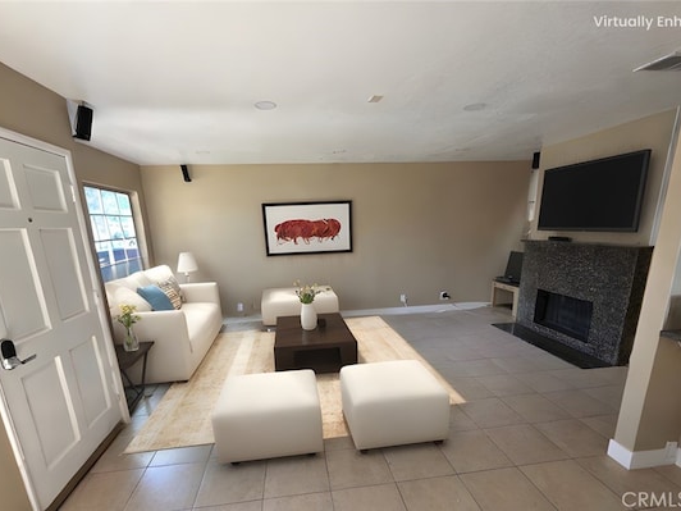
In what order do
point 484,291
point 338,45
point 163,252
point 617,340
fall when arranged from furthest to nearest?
1. point 484,291
2. point 163,252
3. point 617,340
4. point 338,45

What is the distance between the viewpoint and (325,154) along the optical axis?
3703mm

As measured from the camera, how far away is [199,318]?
3161mm

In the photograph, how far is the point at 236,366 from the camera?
292 centimetres

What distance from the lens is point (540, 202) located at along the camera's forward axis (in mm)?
3705

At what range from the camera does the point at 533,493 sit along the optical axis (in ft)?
5.01

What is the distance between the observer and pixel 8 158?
1.33 meters

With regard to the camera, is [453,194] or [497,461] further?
[453,194]

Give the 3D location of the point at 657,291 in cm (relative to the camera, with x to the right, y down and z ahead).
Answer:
(175, 20, 153)

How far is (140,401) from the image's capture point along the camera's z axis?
235 centimetres

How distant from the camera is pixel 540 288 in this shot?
12.1 feet

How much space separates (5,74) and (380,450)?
3.14 m

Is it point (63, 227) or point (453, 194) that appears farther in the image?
point (453, 194)

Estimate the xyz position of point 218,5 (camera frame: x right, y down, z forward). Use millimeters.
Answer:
(-507, -1027, 1073)

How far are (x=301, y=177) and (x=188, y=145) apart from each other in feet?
5.56

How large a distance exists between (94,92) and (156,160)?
2118mm

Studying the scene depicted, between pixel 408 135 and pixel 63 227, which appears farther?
pixel 408 135

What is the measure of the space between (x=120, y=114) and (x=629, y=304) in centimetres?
494

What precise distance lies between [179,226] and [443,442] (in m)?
4.29

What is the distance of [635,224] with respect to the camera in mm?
2703

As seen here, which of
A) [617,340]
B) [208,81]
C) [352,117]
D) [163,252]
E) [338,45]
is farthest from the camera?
[163,252]

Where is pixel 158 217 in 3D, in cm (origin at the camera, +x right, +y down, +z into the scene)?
(-283, -59, 399)

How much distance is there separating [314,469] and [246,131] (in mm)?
2840
